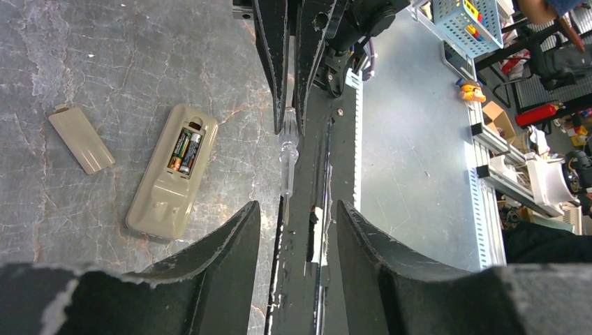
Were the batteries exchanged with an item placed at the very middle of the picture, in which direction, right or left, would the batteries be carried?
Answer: right
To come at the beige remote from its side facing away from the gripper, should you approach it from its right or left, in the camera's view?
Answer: left
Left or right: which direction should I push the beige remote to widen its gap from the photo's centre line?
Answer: left
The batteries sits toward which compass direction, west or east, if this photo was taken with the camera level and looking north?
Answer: west
